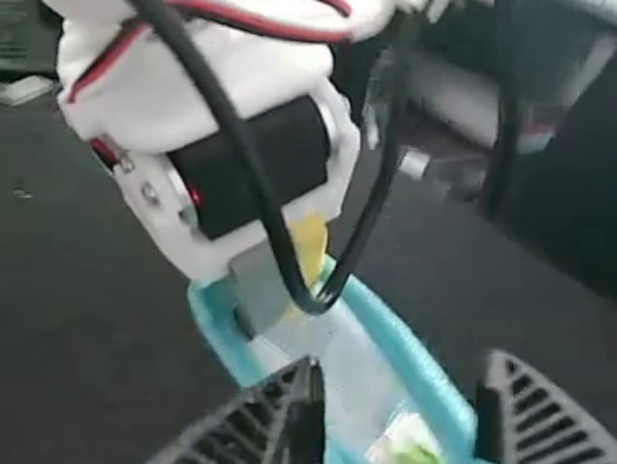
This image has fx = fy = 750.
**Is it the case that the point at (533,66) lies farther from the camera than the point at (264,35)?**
yes

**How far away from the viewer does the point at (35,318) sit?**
400 millimetres

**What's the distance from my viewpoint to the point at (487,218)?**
567 millimetres

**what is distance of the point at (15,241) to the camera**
453 millimetres

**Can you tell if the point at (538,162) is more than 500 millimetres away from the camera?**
yes

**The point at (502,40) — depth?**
815 millimetres

